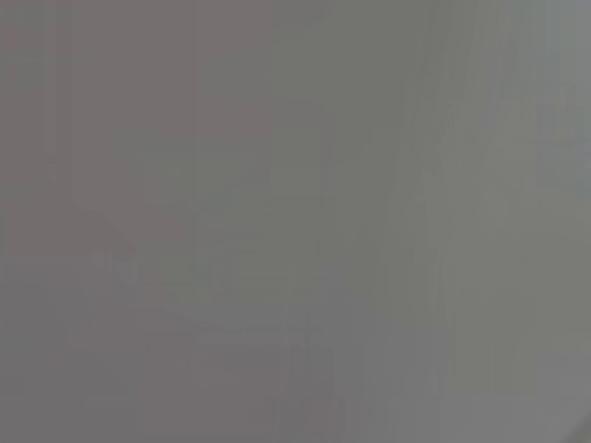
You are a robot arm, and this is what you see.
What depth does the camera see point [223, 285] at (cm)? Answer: 56.5 centimeters.
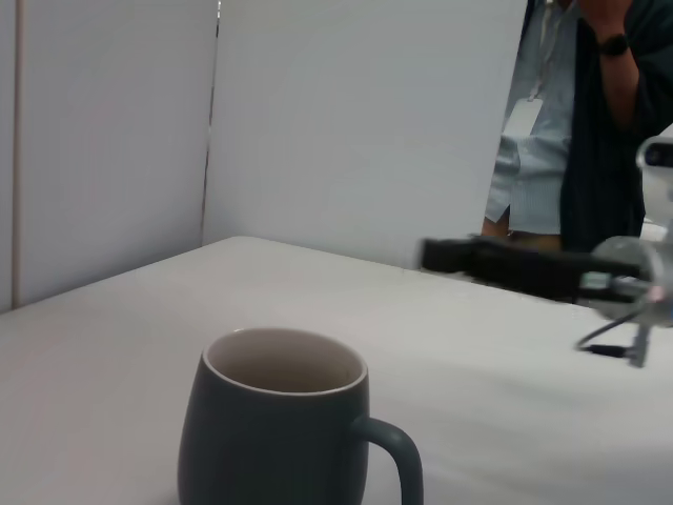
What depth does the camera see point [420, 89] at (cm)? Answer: 84.2 centimeters.
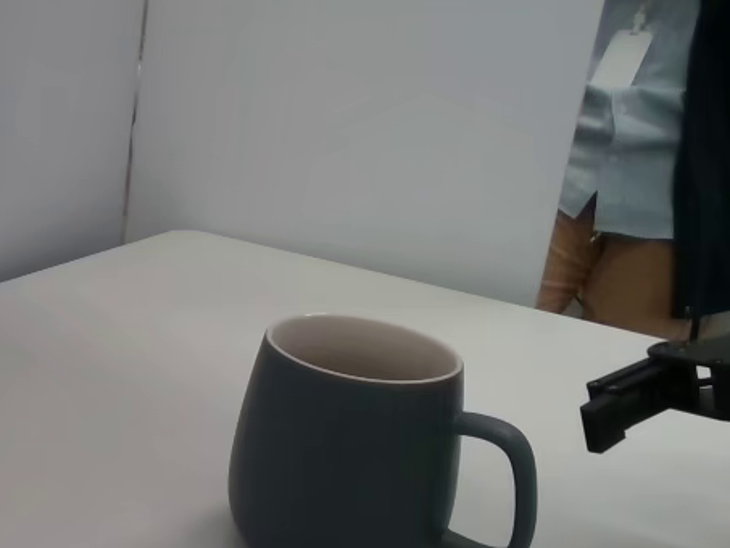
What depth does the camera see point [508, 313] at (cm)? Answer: 83.3 centimeters.
